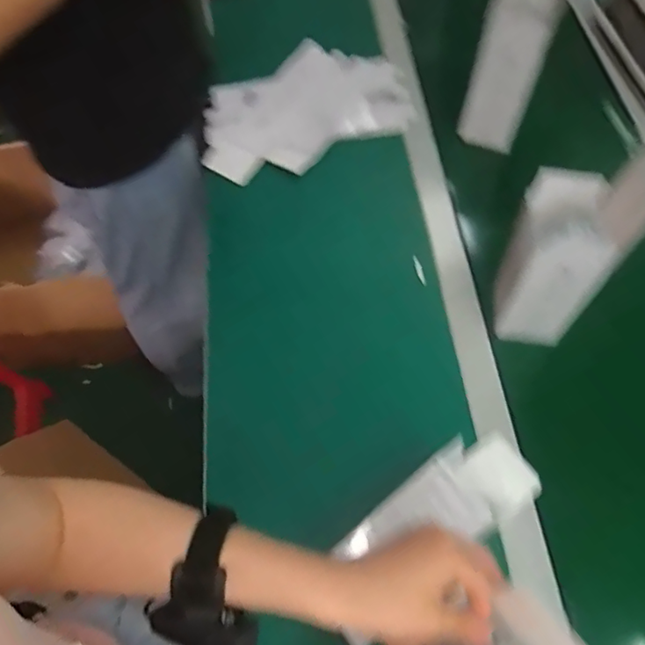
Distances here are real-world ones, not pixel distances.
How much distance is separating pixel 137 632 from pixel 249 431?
11.25 inches

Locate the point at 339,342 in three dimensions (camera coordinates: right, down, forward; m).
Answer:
(0.022, 0.026, 0.713)

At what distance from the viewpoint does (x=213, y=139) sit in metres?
0.818

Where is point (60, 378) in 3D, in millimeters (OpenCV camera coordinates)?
(-696, 148, 1471)

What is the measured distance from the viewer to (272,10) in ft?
4.551

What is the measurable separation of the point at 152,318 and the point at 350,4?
97.1 cm

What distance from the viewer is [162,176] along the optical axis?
2.587 ft

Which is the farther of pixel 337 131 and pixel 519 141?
pixel 519 141

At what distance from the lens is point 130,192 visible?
2.557 ft

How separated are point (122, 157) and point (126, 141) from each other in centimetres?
2.5

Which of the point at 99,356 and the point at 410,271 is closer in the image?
the point at 410,271

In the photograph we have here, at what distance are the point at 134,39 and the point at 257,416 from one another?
19.55 inches

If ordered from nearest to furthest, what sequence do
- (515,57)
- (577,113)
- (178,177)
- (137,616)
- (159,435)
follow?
(137,616) < (515,57) < (178,177) < (577,113) < (159,435)

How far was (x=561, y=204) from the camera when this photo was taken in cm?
52.7

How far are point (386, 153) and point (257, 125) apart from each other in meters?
0.206

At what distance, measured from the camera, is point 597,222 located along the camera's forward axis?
20.25 inches

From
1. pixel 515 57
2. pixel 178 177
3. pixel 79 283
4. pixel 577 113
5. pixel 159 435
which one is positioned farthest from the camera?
pixel 159 435

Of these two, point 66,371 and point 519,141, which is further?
point 66,371

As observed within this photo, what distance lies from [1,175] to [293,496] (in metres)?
1.328

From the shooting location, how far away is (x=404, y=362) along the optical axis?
69.6 cm

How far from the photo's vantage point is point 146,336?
1.135m

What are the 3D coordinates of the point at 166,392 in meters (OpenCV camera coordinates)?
(-0.412, 0.184, 1.462)

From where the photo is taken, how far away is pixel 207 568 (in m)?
0.347
